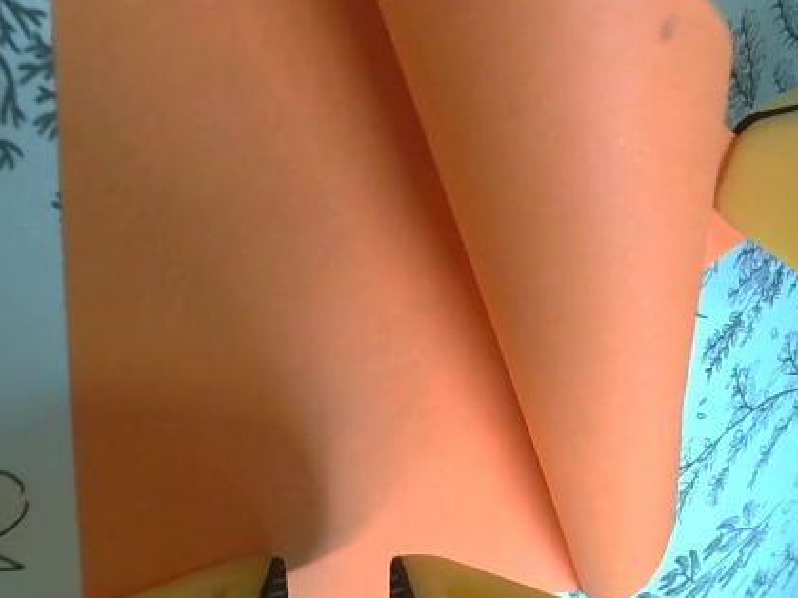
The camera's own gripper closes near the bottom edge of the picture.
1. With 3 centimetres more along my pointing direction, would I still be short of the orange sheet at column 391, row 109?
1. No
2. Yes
1.
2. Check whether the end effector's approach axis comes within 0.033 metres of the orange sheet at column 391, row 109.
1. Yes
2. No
2.
